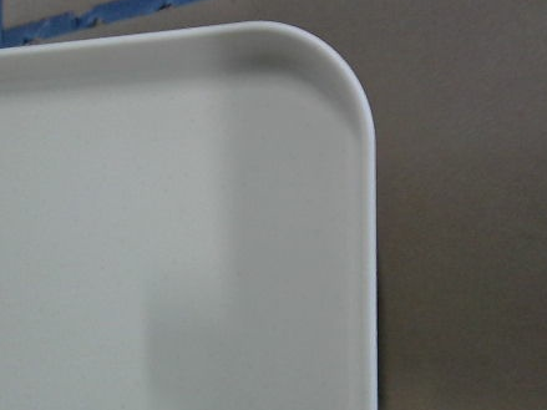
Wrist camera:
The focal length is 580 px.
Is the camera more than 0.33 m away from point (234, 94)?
no
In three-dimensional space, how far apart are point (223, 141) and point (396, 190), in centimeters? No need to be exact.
roughly 7 cm
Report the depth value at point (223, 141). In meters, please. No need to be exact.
roughly 0.21 m
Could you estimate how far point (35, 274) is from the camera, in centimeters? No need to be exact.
roughly 23 cm
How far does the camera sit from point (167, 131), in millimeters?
roughly 216 mm
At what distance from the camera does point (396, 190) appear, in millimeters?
roughly 207 mm
